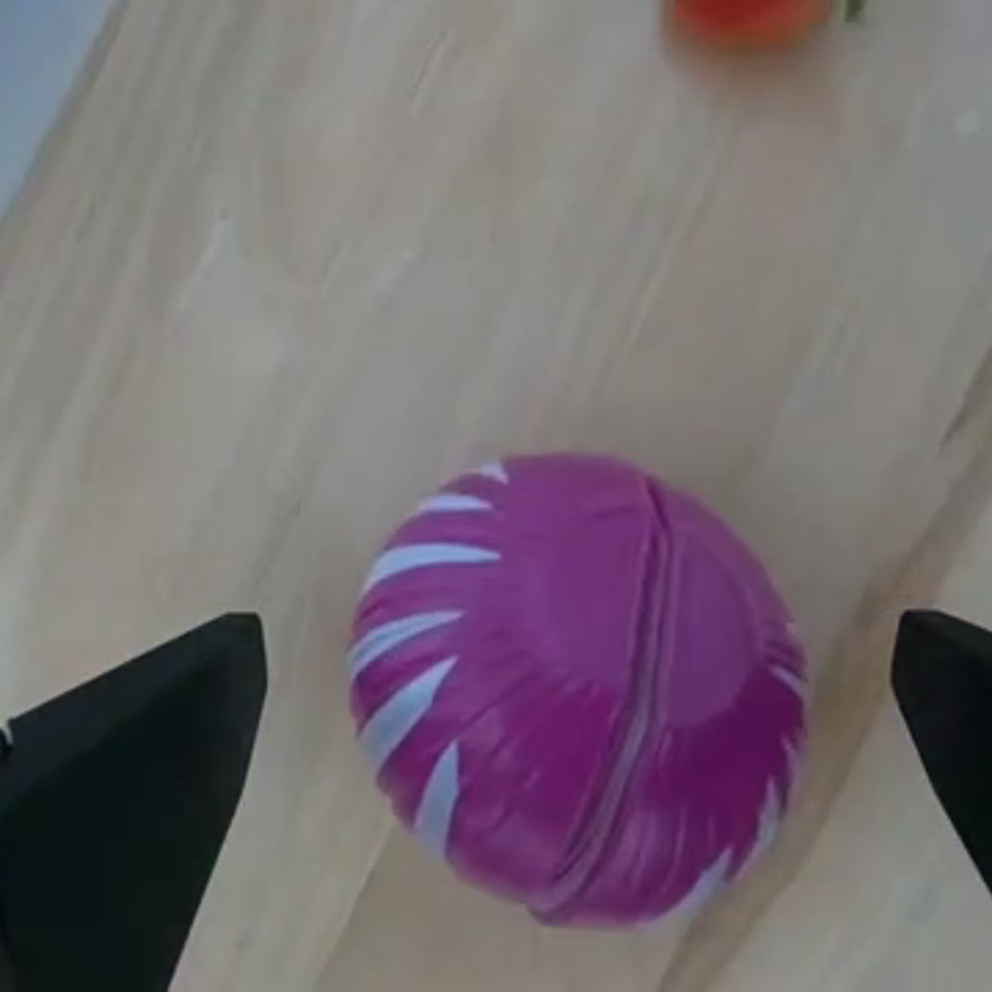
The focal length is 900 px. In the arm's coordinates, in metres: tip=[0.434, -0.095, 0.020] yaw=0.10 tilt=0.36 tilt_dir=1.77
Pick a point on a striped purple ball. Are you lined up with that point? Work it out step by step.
Striped purple ball: at (580, 693)
Spot straight below the gripper: (588, 659)
Offset right in the picture ≈ -0.002 m
Offset up in the picture ≈ -0.001 m
Picture right, in the arm's axes = (cos(yaw), sin(yaw)) = (cos(0.10), sin(0.10)) = (0.995, 0.100)
Picture up, in the arm's axes = (-sin(yaw), cos(yaw)) = (-0.100, 0.995)
Move = offset right × picture right + offset up × picture up = -0.002 × (0.995, 0.100) + (-0.001) × (-0.100, 0.995) = (-0.002, -0.001) m
Goal = tip + move = (0.434, -0.095) + (-0.002, -0.001) = (0.432, -0.096) m
Distance to move = √((-0.002)² + (-0.001)²) = 0.002 m
Lined up (within 0.02 m)? 0.002 < 0.02, so yes
